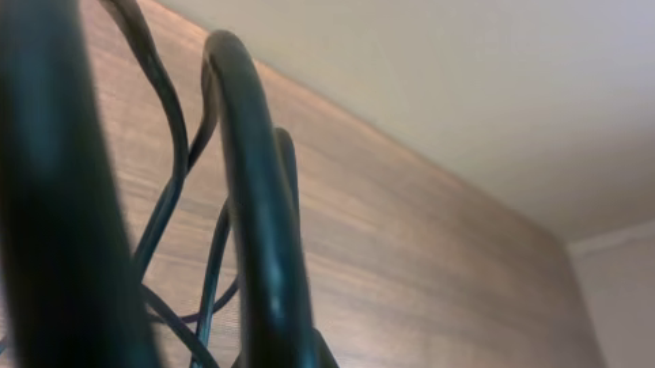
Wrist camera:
Q1. How far does the camera sit from the surface at column 579, row 171? [cm]
A1. 78.1

Q2. What's the camera's distance to the surface at column 298, row 15? [cm]
A2. 49.4

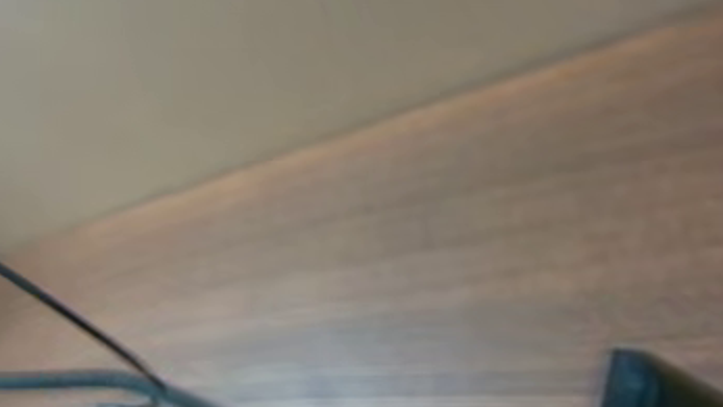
Q3. How far does the camera sit from the surface at column 471, row 55? [cm]
A3. 47.9

Q4. What's the camera's distance to the surface at column 434, row 57? [cm]
A4. 48.8

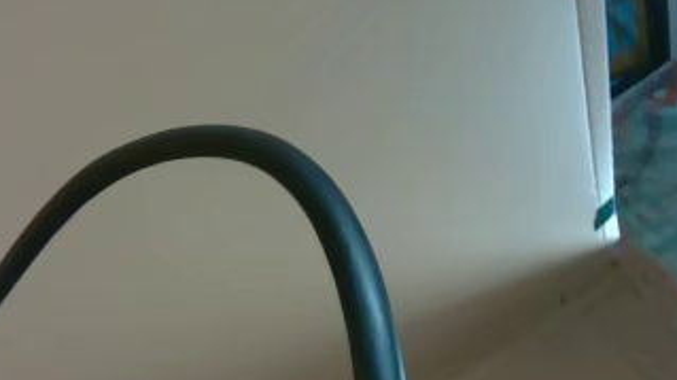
Q5. How far does the camera sit from the surface at column 529, row 372? [cm]
A5. 98.9

Q6. What's the camera's distance to the surface at column 669, row 198? [cm]
A6. 256.9

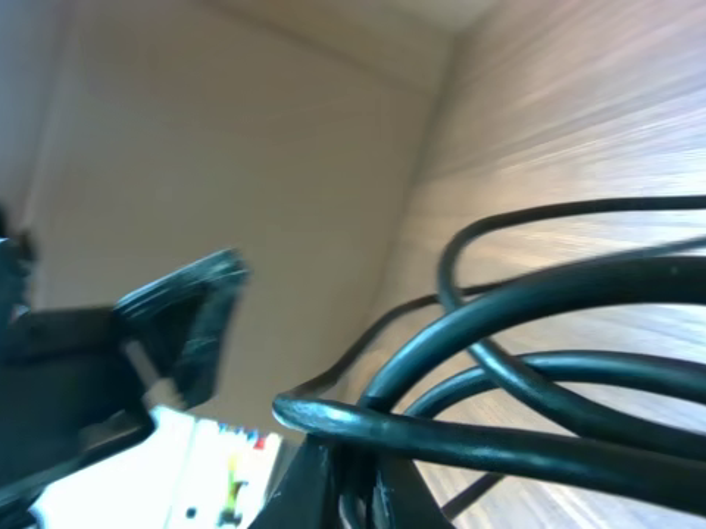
Q7. How far does the camera sit from the surface at column 527, row 247? [cm]
A7. 44.4

Q8. What's the camera's distance to the surface at column 589, row 497? [cm]
A8. 29.7

